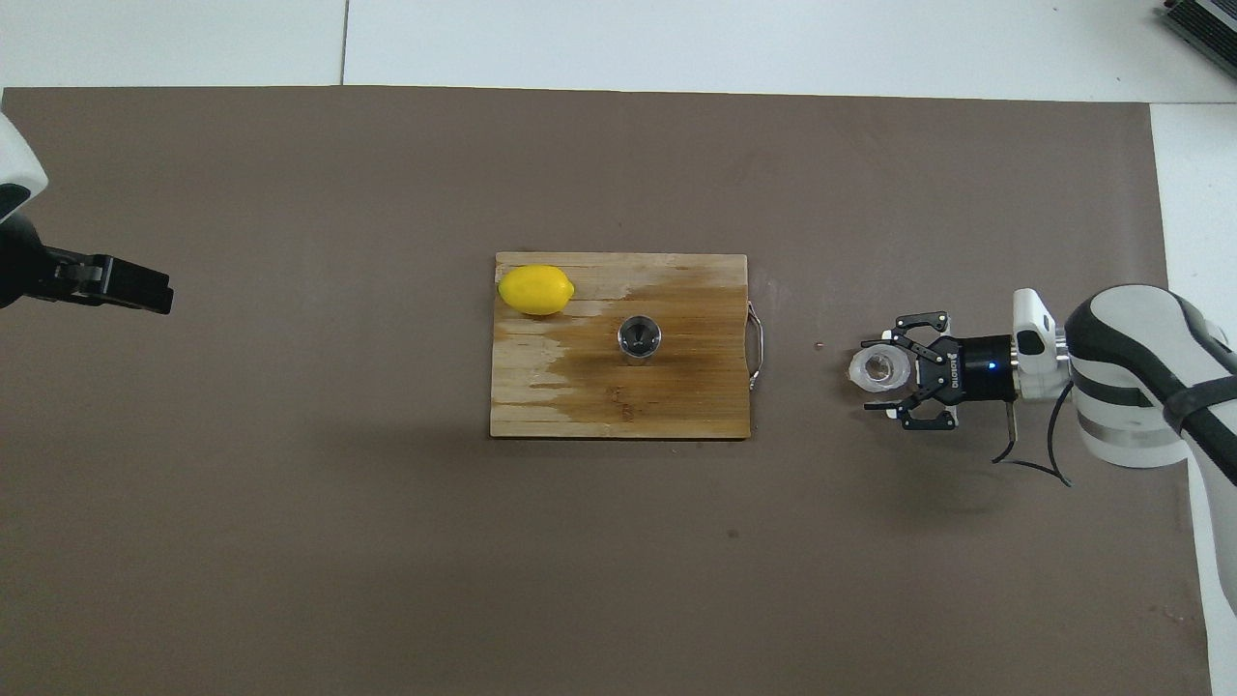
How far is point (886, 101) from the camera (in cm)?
93.0
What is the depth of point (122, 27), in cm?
95.1
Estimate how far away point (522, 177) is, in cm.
91.5
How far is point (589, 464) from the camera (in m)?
0.857
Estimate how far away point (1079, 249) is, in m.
0.897
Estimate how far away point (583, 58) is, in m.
0.937
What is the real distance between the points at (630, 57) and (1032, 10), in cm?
59.2
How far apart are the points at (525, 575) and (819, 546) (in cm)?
37.9
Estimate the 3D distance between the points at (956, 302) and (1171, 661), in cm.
51.8
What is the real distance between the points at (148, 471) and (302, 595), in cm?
26.0
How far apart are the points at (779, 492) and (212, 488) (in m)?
0.729
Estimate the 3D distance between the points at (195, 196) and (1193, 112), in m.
1.391
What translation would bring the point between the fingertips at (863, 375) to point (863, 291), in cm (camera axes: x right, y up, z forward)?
1.4, 11.2, 3.8
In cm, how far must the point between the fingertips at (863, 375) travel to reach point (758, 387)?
13.5
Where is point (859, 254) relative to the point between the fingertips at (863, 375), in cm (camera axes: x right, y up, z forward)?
1.1, 16.3, 4.3
